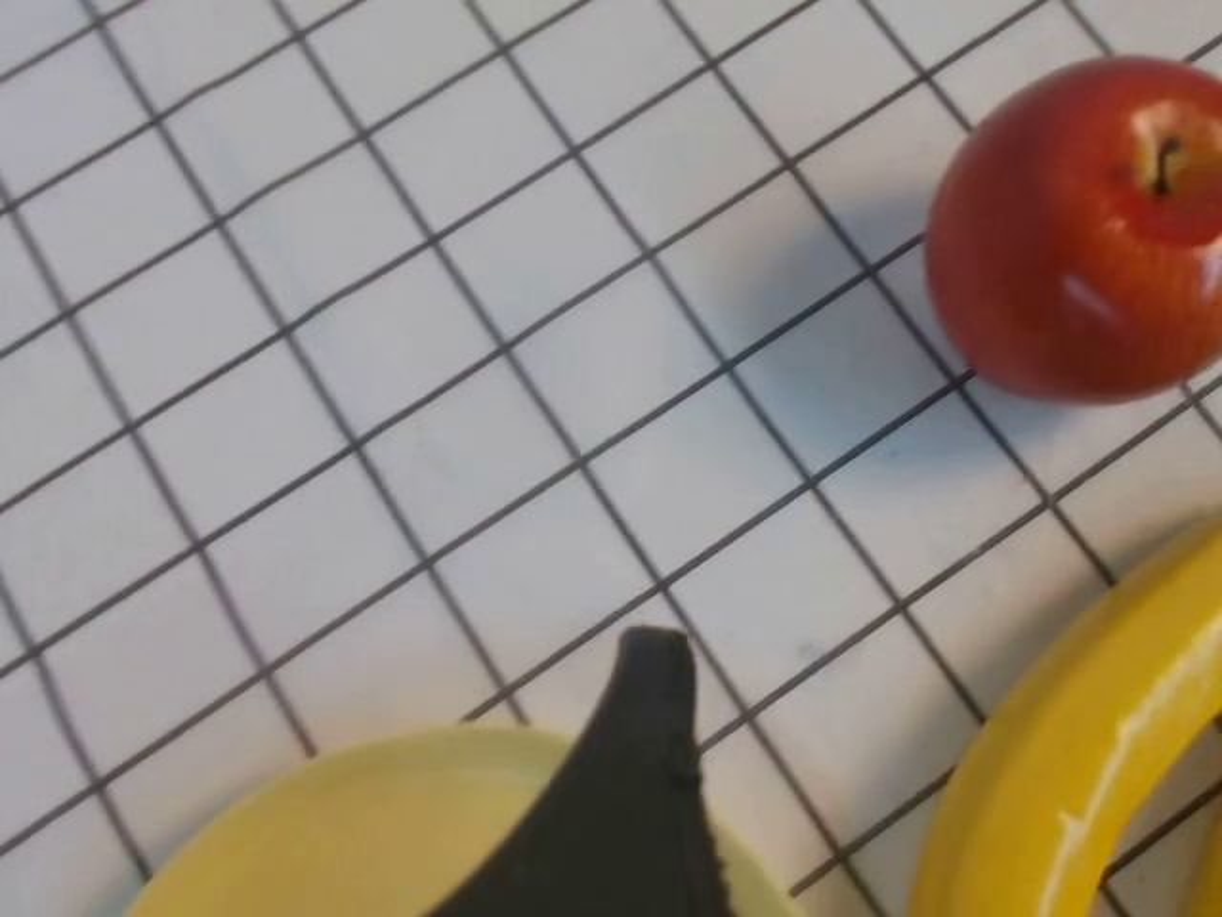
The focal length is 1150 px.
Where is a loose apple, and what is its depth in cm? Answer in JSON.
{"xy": [1079, 230], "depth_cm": 24.5}
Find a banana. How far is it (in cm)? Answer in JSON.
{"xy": [1070, 747], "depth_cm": 25.6}
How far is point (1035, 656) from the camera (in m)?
0.297
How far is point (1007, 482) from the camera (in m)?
0.308
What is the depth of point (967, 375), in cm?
31.6
